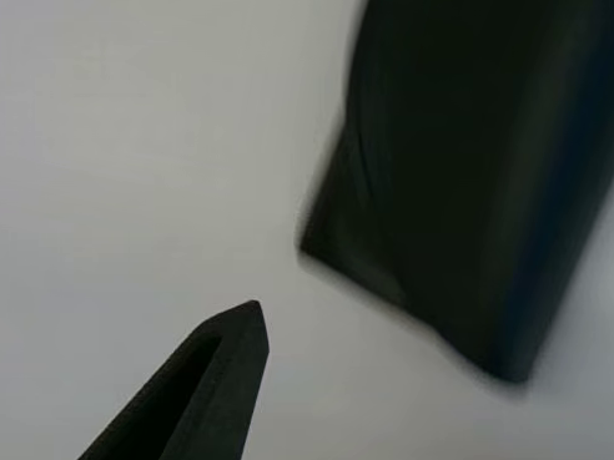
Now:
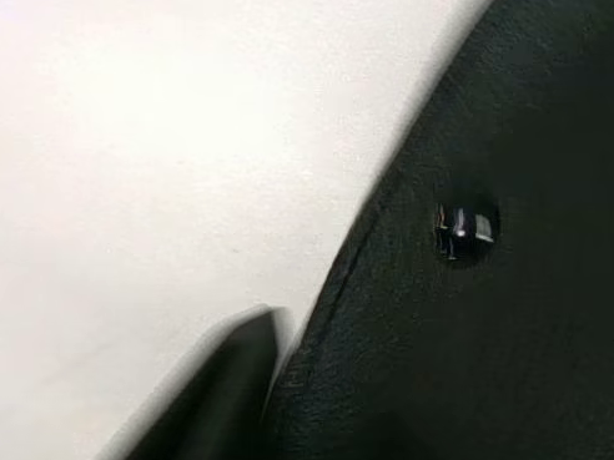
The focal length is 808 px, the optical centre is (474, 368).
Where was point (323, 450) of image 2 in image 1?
[417, 170]
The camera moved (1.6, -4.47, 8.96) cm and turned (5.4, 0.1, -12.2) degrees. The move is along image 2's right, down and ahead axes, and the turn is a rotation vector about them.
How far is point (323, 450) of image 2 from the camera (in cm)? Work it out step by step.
Same point in image 1: (417, 170)
Lens distortion: small
Without the rotation = (417, 170) rotated by (-5.4, -0.1, 12.2) degrees = (451, 241)
Parallax in y = 241 − 450 = -209 px
Pixels from centre = 241 − 368 = -127 px
Depth = (focal length × move down − pixels from centre × move ahead) ÷ parallax = (808 × (-4.47) − (-127) × 8.96) ÷ (-209) = (-3611.76 − (-1137.92)) ÷ (-209) = -2473.84 ÷ (-209) = 11.8 cm
